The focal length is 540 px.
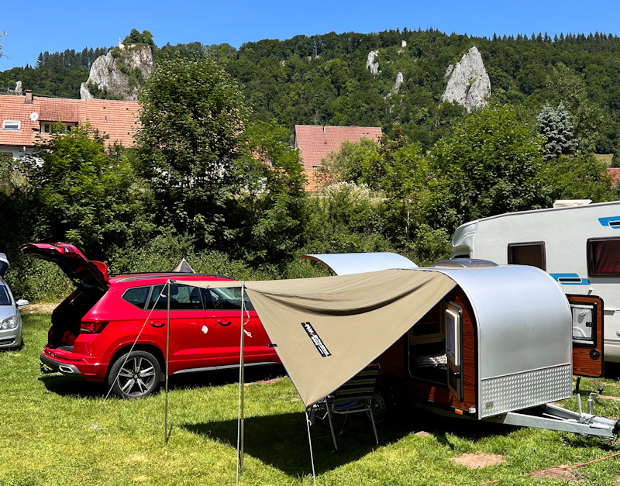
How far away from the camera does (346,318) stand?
602 cm

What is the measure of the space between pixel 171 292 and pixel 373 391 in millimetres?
3721

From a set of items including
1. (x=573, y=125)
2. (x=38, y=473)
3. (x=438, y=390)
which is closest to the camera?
(x=38, y=473)

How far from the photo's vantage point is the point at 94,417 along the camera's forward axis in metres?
7.21

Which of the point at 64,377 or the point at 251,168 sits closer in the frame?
the point at 64,377

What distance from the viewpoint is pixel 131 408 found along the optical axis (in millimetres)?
7555

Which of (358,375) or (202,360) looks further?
(202,360)

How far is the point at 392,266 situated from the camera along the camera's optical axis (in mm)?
10125

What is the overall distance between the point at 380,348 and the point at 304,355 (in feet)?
2.60

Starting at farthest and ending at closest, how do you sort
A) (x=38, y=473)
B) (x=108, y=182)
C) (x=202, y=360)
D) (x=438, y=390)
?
(x=108, y=182)
(x=202, y=360)
(x=438, y=390)
(x=38, y=473)

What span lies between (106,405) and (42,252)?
2.33 meters

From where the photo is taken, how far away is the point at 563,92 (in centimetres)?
4300

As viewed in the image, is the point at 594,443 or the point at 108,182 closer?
the point at 594,443

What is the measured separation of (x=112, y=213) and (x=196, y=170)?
2.79 m

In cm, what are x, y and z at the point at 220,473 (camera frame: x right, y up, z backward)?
(-90, -233, -549)

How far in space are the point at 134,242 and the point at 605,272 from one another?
13510 mm

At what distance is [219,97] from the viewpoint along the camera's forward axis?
17.0m

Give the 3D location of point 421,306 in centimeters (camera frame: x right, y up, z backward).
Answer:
(125, -71, -606)

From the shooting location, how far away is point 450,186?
20.4 metres

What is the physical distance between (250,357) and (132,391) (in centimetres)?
190

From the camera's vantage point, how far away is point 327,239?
19.4 metres

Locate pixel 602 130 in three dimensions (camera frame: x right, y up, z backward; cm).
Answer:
(2369, 910, -4403)

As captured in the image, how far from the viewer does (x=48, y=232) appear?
54.3 ft
